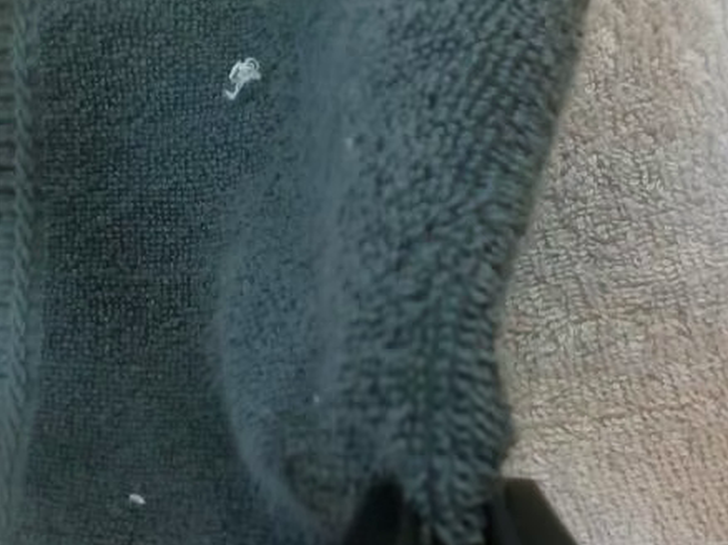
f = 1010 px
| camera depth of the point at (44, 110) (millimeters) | 172 |
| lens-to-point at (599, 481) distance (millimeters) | 222 |
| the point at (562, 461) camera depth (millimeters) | 224 |
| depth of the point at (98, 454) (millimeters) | 166 |
